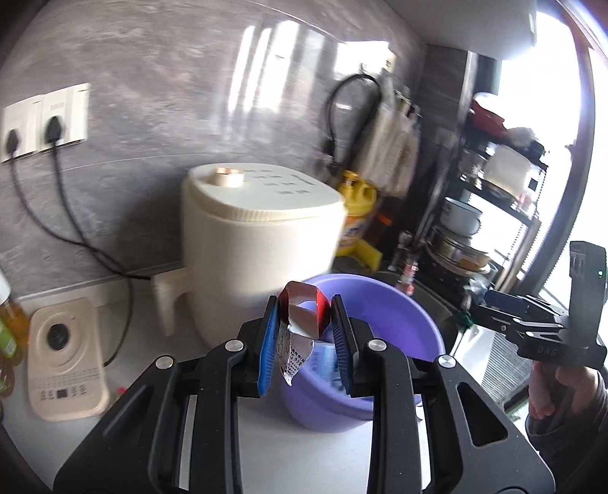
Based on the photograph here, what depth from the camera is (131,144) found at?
257 millimetres

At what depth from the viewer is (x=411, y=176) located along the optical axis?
2.100 ft

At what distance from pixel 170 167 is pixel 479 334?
2.685 ft

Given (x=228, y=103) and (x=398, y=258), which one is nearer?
(x=228, y=103)

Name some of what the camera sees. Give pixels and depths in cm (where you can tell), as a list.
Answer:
- purple bucket (399, 304): 29.7 cm
- dish rack (507, 206)
- small cream appliance (63, 365)

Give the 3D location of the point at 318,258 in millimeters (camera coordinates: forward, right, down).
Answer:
(290, 19, 18)

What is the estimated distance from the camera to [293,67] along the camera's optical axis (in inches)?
13.90

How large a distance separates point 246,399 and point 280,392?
0.05 metres

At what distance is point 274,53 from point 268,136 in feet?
0.55

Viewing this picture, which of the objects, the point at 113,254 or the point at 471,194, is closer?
the point at 113,254

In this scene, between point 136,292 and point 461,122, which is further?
point 461,122

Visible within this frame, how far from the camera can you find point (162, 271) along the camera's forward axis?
39.4 cm

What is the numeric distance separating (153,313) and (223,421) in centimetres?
40.9

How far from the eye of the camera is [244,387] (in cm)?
6.5

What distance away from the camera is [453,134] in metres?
0.56

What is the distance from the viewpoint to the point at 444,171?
23.38 inches

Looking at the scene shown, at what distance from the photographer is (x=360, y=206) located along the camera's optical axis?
58.8cm

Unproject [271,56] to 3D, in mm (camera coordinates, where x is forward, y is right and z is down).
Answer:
(315, -56, -335)
